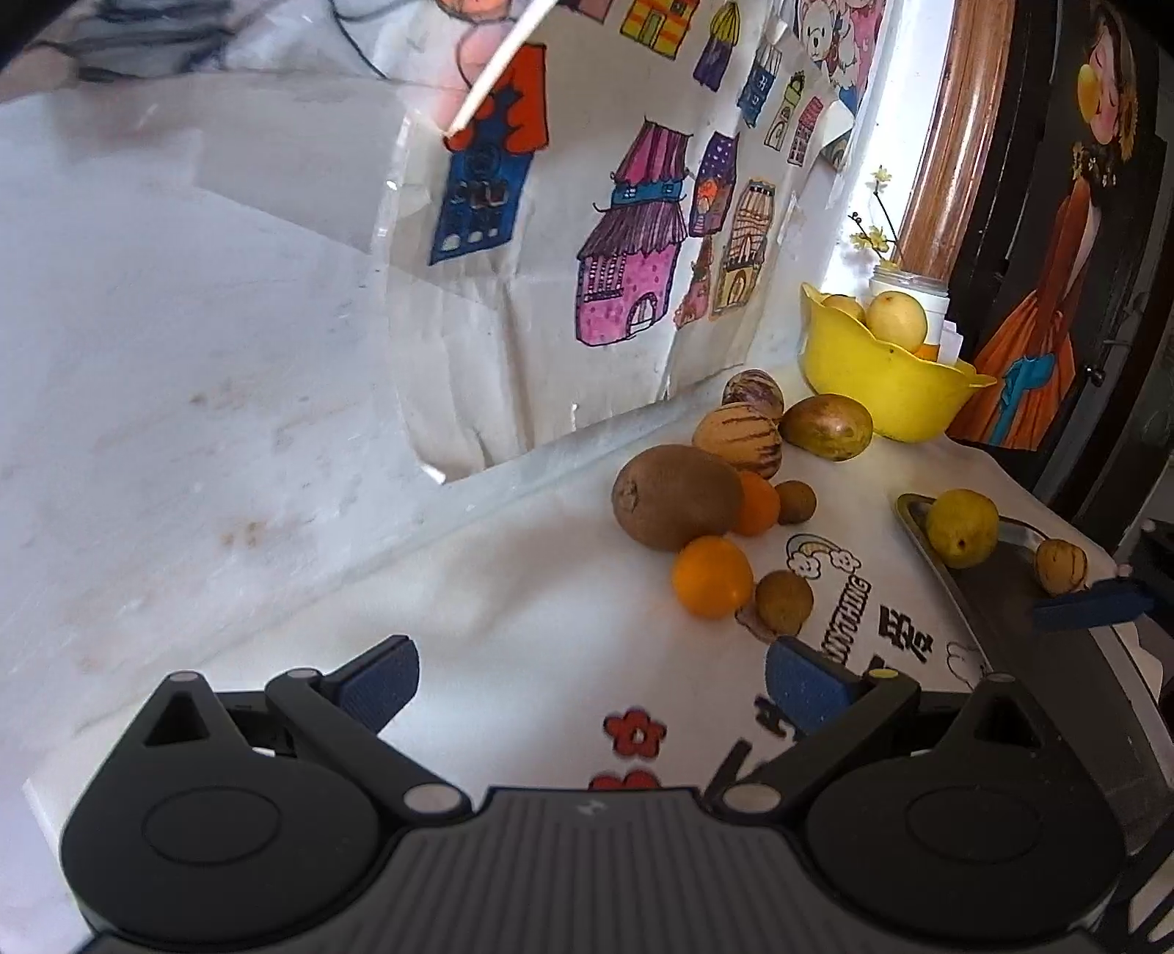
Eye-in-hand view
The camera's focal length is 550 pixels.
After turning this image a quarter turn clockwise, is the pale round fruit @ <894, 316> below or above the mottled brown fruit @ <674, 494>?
below
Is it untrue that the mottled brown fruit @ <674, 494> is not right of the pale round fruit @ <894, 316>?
no
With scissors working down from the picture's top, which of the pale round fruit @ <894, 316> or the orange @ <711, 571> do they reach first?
the pale round fruit
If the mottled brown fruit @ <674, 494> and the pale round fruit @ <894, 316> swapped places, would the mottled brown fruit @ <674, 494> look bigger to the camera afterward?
no
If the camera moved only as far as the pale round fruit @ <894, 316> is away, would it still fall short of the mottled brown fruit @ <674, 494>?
no
